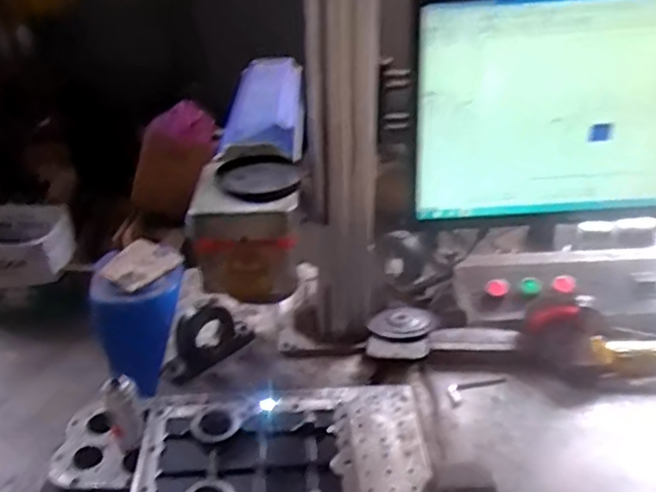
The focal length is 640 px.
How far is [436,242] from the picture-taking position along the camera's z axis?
3.626 feet

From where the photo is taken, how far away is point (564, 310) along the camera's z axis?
873 mm

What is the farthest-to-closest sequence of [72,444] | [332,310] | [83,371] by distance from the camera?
[83,371] > [72,444] > [332,310]

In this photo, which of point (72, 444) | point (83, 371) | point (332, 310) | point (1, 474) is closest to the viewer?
point (332, 310)

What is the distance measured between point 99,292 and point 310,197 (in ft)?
3.093

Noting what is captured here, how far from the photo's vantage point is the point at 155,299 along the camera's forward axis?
5.114 feet

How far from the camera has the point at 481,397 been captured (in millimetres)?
848

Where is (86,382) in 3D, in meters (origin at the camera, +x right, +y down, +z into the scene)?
(-0.681, 0.386, 1.771)

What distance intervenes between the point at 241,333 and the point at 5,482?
3.392 ft

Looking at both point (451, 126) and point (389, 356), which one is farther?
point (389, 356)

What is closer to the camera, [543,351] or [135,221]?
[543,351]

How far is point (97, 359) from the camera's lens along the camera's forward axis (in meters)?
1.841

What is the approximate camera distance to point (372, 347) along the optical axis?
896 mm

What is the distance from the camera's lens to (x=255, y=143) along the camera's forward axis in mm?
774

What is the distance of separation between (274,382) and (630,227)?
24.62 inches

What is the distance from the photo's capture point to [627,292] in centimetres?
98.4

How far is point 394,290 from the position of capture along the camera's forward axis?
100.8 centimetres

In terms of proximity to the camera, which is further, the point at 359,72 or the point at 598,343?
the point at 598,343

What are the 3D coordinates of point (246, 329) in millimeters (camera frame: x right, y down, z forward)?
(-121, 124, 944)

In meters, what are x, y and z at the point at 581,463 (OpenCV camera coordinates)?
(0.298, 0.256, 0.764)

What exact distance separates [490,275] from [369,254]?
19.8cm

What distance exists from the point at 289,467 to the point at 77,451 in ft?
2.000

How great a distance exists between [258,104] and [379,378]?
41.1 centimetres
